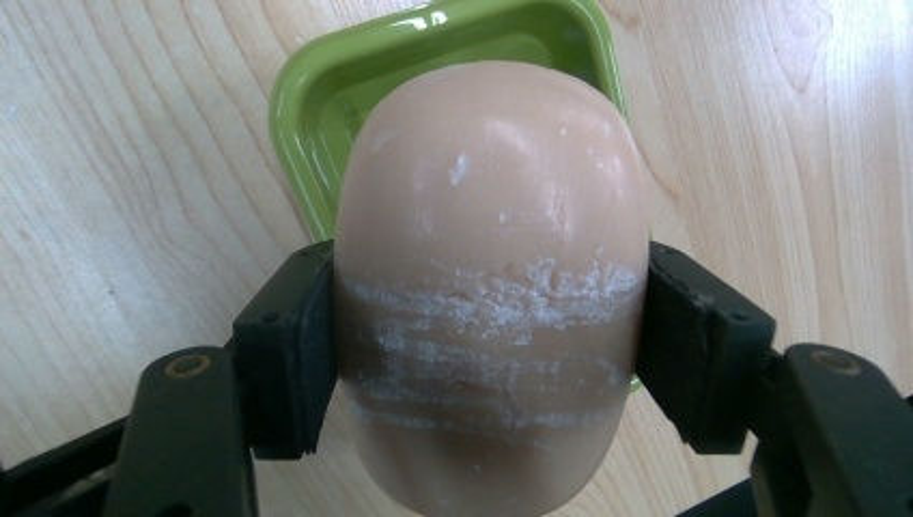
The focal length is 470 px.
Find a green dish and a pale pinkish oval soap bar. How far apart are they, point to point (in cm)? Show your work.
Green dish: at (341, 74), depth ≈ 12.1 cm
Pale pinkish oval soap bar: at (489, 259), depth ≈ 7.2 cm
Gap in the image plane ≈ 5.9 cm
Depth gap = 12.1 - 7.2 = 4.9 cm
Total distance = sqrt(gap in the image plane^2 + depth gap^2) = sqrt(5.9^2 + 4.9^2) = 7.7 cm
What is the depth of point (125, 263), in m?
0.148
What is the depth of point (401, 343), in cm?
7.8
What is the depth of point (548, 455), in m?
0.082
